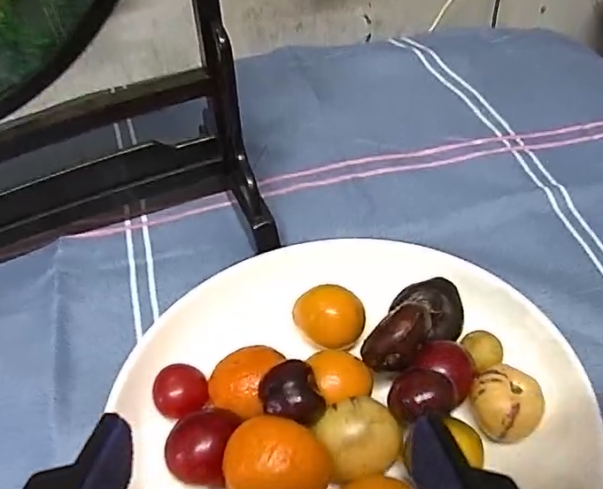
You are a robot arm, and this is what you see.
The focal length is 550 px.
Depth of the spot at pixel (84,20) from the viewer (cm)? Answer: Roughly 28.7 cm.
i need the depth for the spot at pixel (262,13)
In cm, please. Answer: 97.9 cm or so.
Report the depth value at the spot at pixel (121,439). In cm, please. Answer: The spot at pixel (121,439) sits about 10.4 cm away.
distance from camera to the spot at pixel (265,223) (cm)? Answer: Depth: 36.5 cm.
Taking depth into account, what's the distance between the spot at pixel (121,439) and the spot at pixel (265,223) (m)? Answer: Straight line: 0.266 m.
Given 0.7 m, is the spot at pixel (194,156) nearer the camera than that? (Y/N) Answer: Y
